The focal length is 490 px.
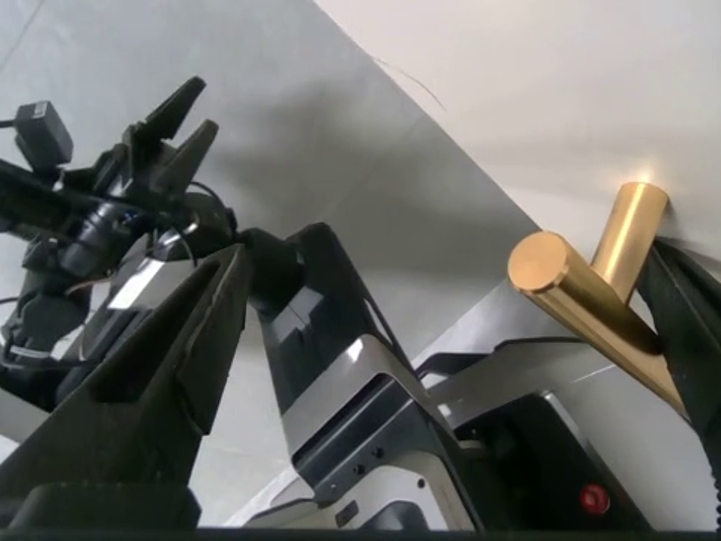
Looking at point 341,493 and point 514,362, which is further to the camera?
point 514,362

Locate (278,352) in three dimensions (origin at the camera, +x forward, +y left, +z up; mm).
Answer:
(736, 117, -119)

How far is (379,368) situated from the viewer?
61.2 centimetres

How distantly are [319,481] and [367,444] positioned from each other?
7.5 centimetres

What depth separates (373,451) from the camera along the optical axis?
0.61m

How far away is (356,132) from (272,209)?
0.575ft

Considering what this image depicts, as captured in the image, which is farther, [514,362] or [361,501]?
[514,362]

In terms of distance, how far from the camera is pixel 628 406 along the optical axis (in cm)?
68.6

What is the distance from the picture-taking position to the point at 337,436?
618 millimetres

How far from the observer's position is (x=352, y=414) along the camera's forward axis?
0.62 metres

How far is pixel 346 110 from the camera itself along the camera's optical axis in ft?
2.25

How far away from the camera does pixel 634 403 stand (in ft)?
2.24

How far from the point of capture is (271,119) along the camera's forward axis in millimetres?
674

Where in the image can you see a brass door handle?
[586, 293]

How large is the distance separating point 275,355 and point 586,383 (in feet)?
1.59

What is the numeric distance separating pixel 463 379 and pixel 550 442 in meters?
0.18

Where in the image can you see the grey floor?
(17, 44)

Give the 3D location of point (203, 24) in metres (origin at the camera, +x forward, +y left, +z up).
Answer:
(0.597, 0.183, 0.290)
